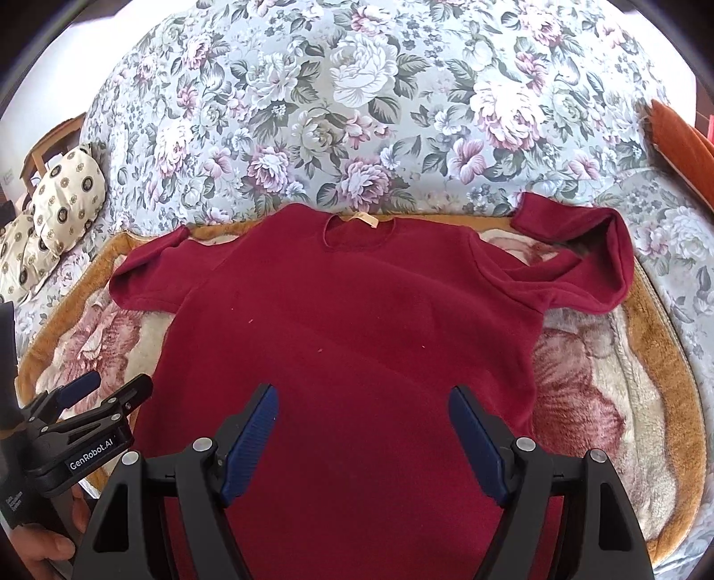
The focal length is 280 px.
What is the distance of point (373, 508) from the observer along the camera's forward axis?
0.464ft

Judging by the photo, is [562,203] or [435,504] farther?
[562,203]

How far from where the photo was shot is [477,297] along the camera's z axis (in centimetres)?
21.3

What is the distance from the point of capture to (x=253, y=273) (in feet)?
0.925

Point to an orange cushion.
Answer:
(678, 138)

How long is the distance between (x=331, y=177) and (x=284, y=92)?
176 mm

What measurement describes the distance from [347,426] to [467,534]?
10.8 centimetres

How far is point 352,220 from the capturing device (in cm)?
35.2

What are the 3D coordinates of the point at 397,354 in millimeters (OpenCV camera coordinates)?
(29, 28, 204)

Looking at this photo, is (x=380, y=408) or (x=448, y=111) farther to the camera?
(x=448, y=111)

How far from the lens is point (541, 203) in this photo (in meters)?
0.314

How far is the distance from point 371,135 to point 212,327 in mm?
326

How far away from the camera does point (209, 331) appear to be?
24.7 centimetres

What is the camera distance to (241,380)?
0.687 feet

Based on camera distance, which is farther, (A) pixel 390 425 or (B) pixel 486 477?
(A) pixel 390 425

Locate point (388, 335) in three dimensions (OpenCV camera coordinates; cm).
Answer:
(2.3, 1.5, 21.6)

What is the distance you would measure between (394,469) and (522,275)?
206mm

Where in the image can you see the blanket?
(625, 401)

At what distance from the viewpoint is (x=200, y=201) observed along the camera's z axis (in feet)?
1.384
